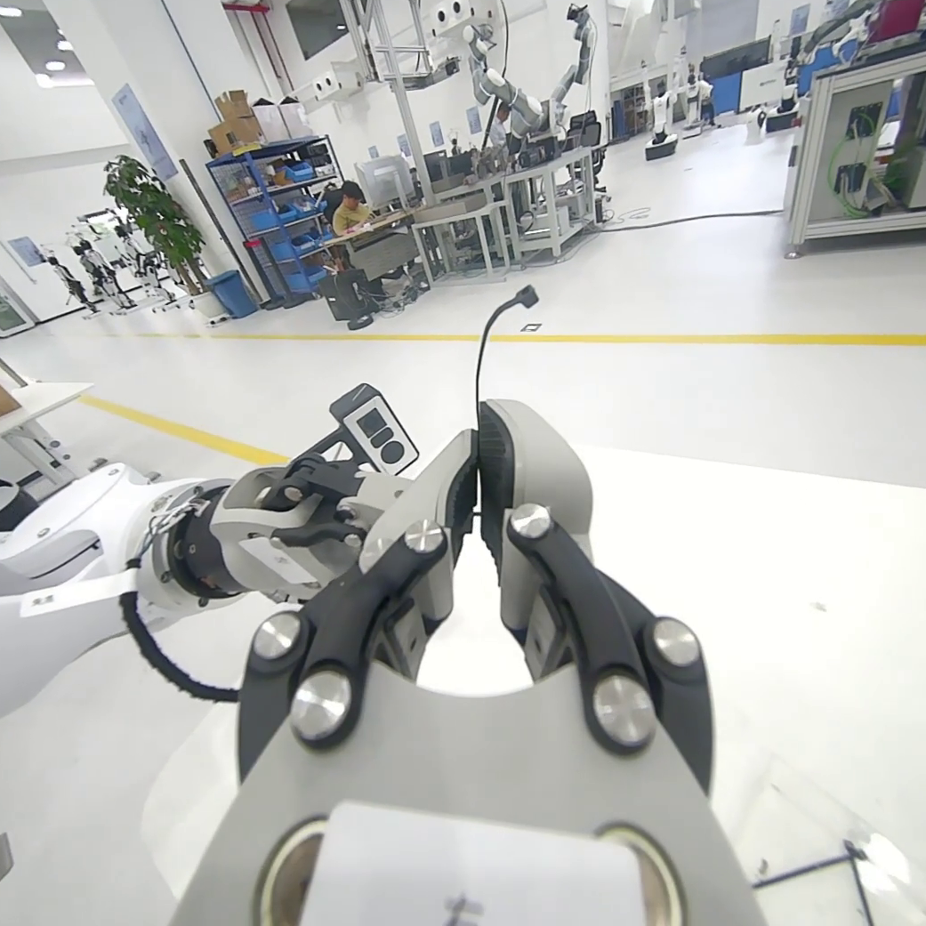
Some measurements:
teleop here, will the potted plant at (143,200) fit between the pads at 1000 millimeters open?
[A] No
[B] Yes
[B] Yes
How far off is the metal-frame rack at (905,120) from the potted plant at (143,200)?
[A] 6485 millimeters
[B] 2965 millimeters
[A] 6485 millimeters
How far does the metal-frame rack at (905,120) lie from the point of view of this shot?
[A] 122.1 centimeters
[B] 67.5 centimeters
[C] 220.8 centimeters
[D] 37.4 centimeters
[C] 220.8 centimeters
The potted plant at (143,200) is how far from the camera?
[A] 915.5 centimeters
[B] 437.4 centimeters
[B] 437.4 centimeters
